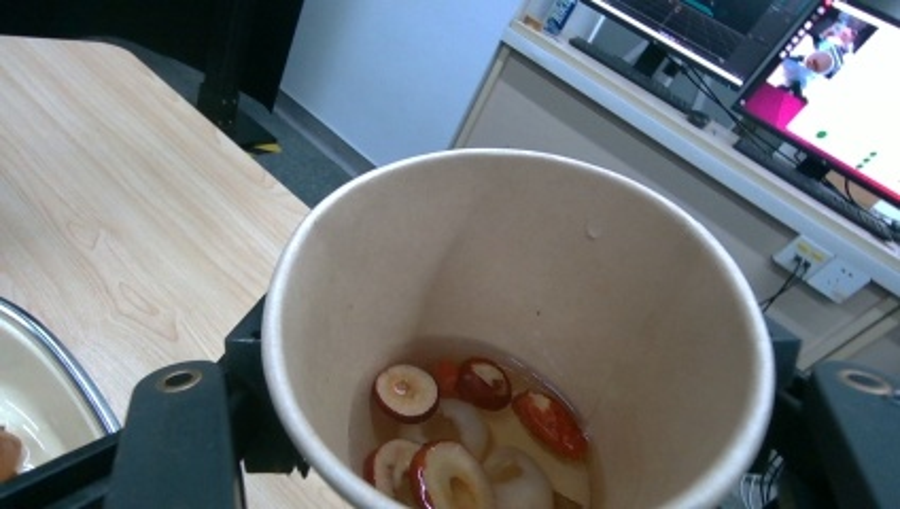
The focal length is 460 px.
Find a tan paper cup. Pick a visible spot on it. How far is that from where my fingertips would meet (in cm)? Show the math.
Where the fingertips would meet: pixel (485, 281), depth ≈ 11.2 cm
Tan paper cup: pixel (504, 249), depth ≈ 11.4 cm
Forward = object depth - fingertip depth = 11.4 - 11.2 = 0.2 cm
Right of the fingertips ≈ 0.5 cm
Down from the fingertips ≈ -0.8 cm
Distance = √(forward² + right² + down²) = √(0.2² + 0.5² + (-0.8)²) = 1.0 cm
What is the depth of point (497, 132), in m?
1.418
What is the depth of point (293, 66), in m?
1.705
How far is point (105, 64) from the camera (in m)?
0.506
